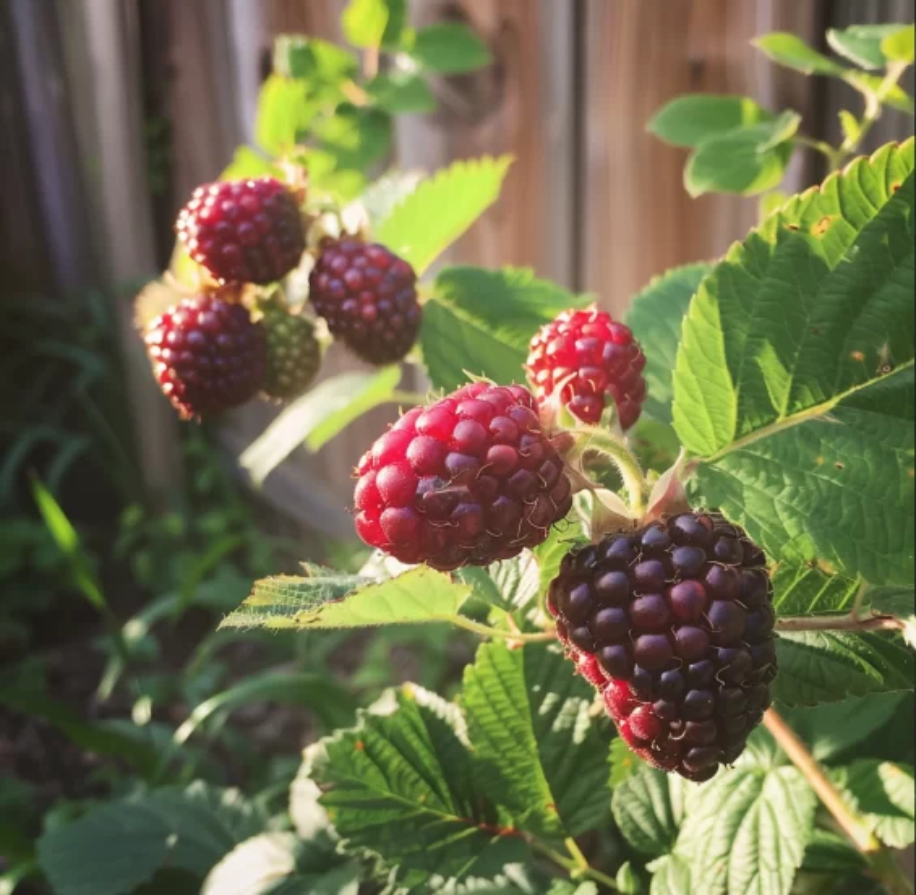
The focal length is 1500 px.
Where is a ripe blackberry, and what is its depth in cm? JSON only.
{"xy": [675, 636], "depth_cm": 15.5}
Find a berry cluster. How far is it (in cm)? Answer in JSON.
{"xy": [281, 339], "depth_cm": 23.4}
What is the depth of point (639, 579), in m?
0.15
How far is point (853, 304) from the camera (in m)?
0.17
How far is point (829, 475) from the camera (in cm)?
17.3
